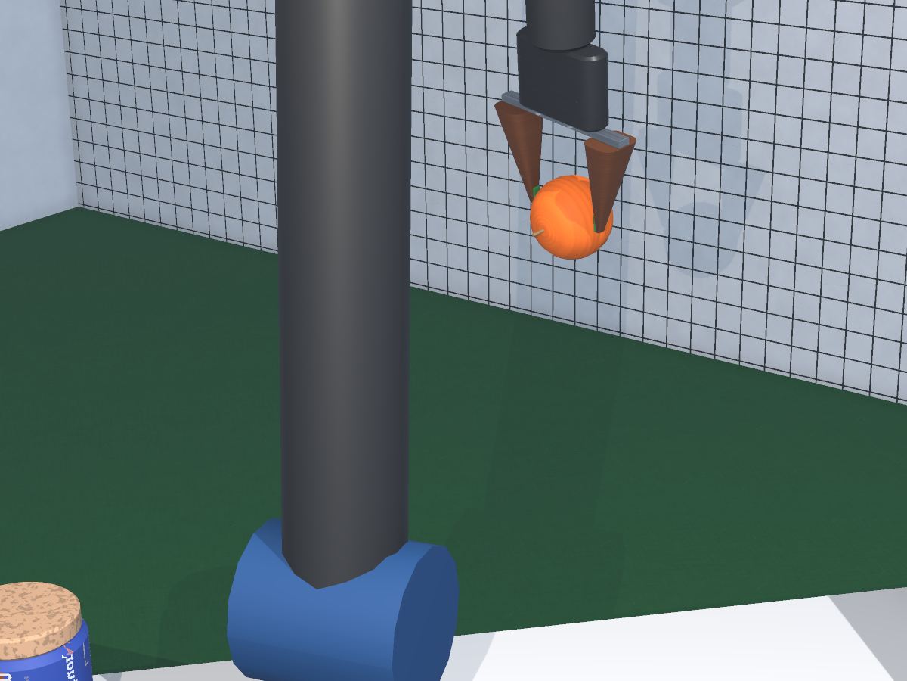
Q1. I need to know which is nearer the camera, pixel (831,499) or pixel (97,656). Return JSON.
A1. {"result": "pixel (97,656)"}

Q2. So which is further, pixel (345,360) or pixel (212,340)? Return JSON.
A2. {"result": "pixel (212,340)"}

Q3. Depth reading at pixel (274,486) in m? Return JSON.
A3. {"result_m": 3.25}

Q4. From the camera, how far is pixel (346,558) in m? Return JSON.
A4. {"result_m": 1.11}

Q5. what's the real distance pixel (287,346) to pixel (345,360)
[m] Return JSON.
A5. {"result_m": 0.04}

